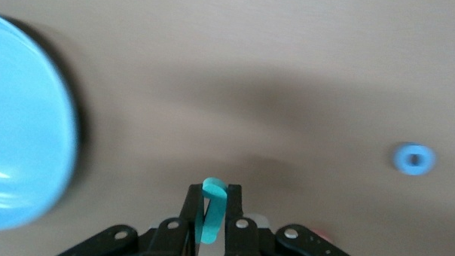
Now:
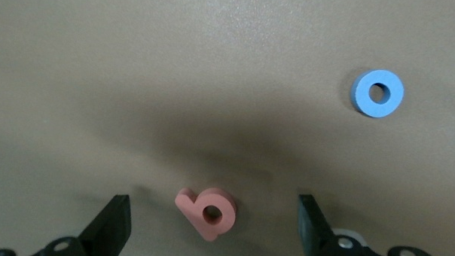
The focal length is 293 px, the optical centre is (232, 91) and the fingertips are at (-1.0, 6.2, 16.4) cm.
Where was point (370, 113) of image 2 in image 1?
[405, 171]
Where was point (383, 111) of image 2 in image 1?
[415, 171]
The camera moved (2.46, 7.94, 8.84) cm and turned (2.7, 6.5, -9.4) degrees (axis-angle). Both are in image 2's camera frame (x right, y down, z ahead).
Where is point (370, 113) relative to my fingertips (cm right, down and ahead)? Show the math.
In image 1: (405, 171)
Lens distortion: small
Corrected for the turn = (405, 171) rotated by (-2.7, -6.5, 9.4) degrees = (350, 205)
Parallax in y = 205 - 113 = 92 px
Pixels from centre = 205 - 91 = 114 px
Depth = (focal length * move down - pixels from centre * move ahead) / parallax = (293 * 7.94 - 114 * 8.84) / 92 = (2326.42 - 1007.76) / 92 = 1318.66 / 92 = 14.3 cm
Right of the camera = (x - centre x) * depth / focal length = (370 - 232) * 14.3 / 293 = 6.7 cm
Down from the camera = (y - centre y) * depth / focal length = (113 - 91) * 14.3 / 293 = 1.1 cm
From the fingertips = (right, down, depth) - fingertips = (6.7, 1.1, 14.3) - (-1.0, 6.2, 16.4) = (7.7, -5.1, -2.1) cm
Between the fingers? no
